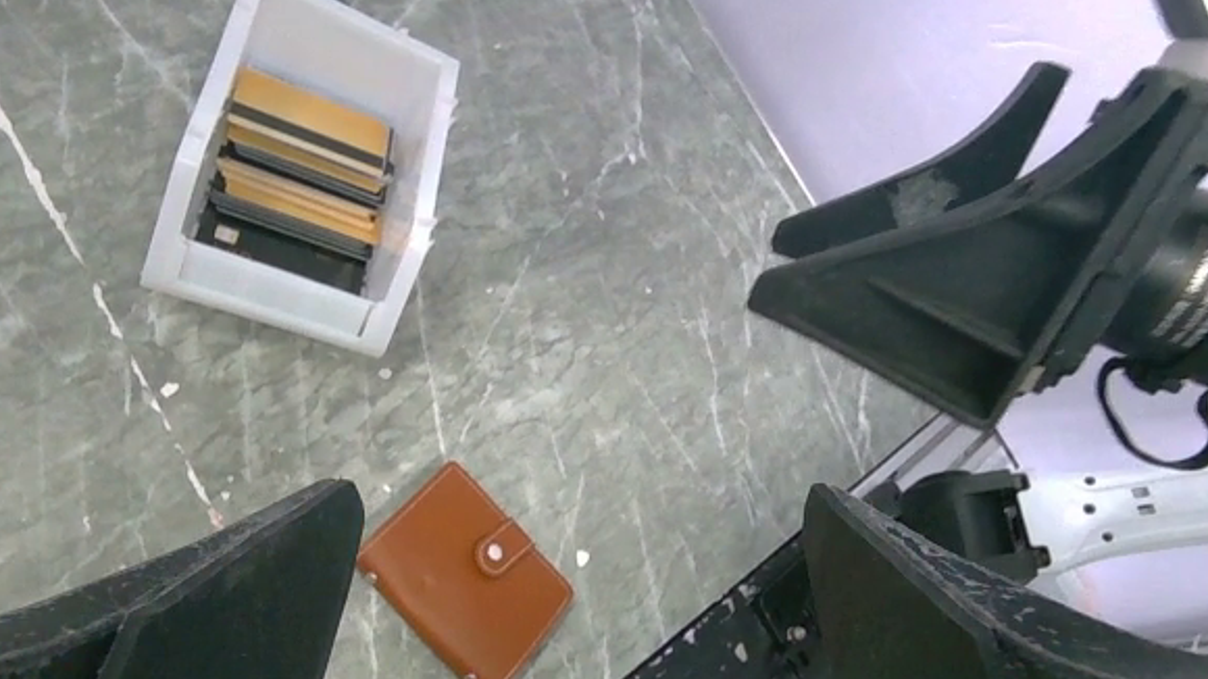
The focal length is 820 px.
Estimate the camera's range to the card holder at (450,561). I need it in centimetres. It's 43.0 centimetres away.
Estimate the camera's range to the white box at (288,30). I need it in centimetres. It's 45.5 centimetres away.
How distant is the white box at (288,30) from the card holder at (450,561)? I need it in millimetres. Around 310 millimetres, point to point.
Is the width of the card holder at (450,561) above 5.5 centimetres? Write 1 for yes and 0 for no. 1
